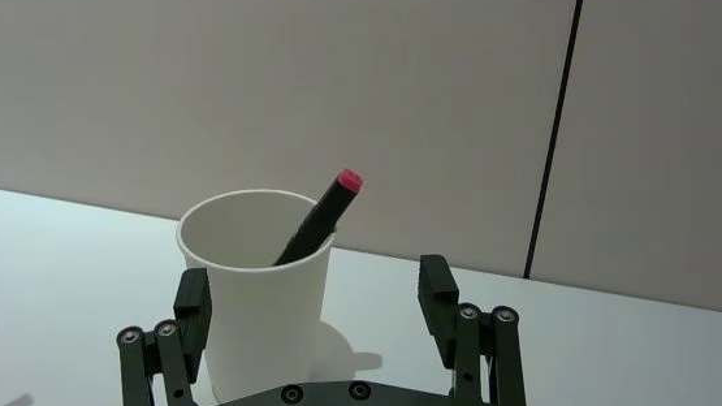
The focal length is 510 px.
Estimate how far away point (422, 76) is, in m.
0.379
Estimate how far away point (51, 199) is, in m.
0.534
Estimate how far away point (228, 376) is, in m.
0.275
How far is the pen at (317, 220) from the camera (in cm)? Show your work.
Physical span ~ 1.6 cm
Endpoints: (307, 213), (333, 231)
Span in the image = sqrt((333 - 307)**2 + (231 - 213)**2) = 32 px
Depth = focal length * physical span / span in the image = 510 * 1.6 / 32 = 25.5 cm
